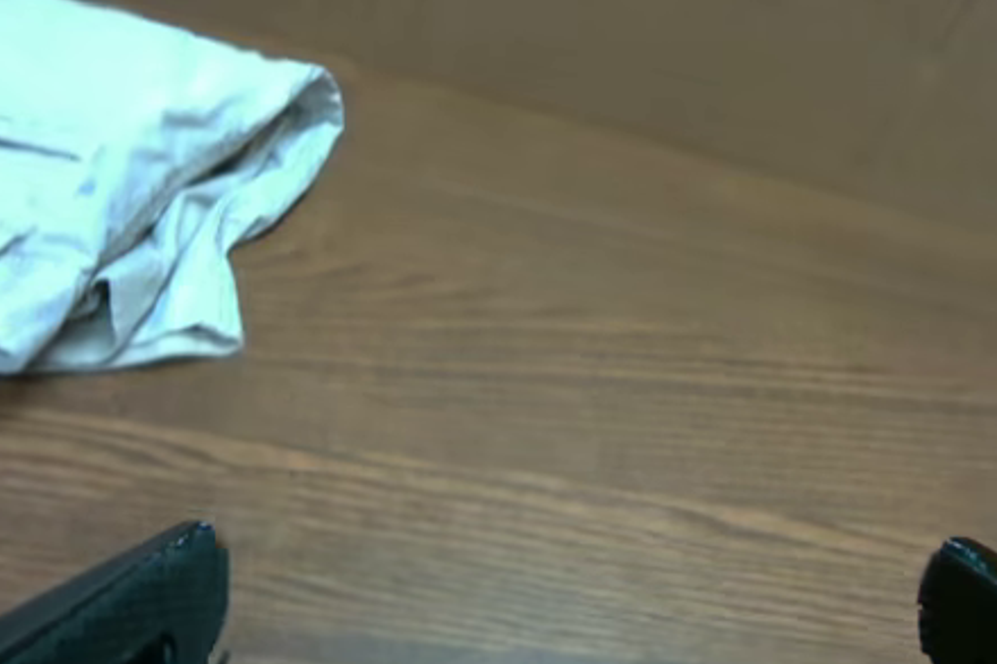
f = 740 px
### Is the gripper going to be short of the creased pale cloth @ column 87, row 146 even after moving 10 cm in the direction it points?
yes

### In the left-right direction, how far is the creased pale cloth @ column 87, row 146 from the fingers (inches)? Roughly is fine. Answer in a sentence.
Taken left-right from the claw, the creased pale cloth @ column 87, row 146 is located 8 in left.

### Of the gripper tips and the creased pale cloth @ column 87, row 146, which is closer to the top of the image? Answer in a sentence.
The creased pale cloth @ column 87, row 146 is closer to the top edge than the gripper tips.

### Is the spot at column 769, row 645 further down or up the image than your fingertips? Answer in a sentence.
The spot at column 769, row 645 is further down in the image.

